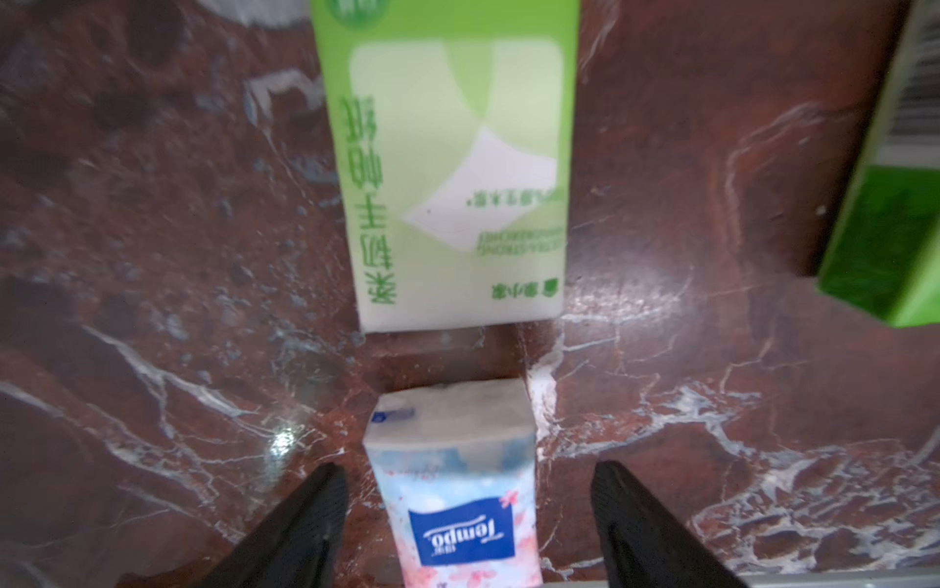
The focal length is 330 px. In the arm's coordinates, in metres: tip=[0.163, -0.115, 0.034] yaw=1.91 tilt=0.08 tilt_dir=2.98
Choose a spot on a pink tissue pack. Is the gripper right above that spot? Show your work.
Pink tissue pack: at (454, 488)
Spot straight below the gripper: (467, 460)
Error right in the picture ≈ -0.005 m
Error up in the picture ≈ -0.010 m
Picture right, in the arm's axes = (cos(yaw), sin(yaw)) = (cos(1.91), sin(1.91)) = (-0.333, 0.943)
Picture up, in the arm's axes = (-sin(yaw), cos(yaw)) = (-0.943, -0.333)
Move = error right * picture right + error up * picture up = -0.005 * (-0.333, 0.943) + (-0.010) * (-0.943, -0.333) = (0.011, -0.001) m
Target = tip + move = (0.163, -0.115) + (0.011, -0.001) = (0.174, -0.116) m
Distance to move = sqrt(0.011^2 + (-0.001)^2) = 0.011 m
Lined up (within 0.02 m)? 0.011 < 0.02, so yes
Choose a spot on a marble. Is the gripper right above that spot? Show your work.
Marble: at (152, 256)
Spot straight below the gripper: (467, 460)
Error right in the picture ≈ -0.095 m
Error up in the picture ≈ 0.055 m
Picture right, in the arm's axes = (cos(yaw), sin(yaw)) = (cos(1.91), sin(1.91)) = (-0.333, 0.943)
Picture up, in the arm's axes = (-sin(yaw), cos(yaw)) = (-0.943, -0.333)
Move = error right * picture right + error up * picture up = -0.095 * (-0.333, 0.943) + 0.055 * (-0.943, -0.333) = (-0.020, -0.108) m
Target = tip + move = (0.163, -0.115) + (-0.020, -0.108) = (0.143, -0.223) m
Distance to move = sqrt((-0.020)^2 + (-0.108)^2) = 0.110 m
Lined up (within 0.02 m)? 0.110 >= 0.02, so no
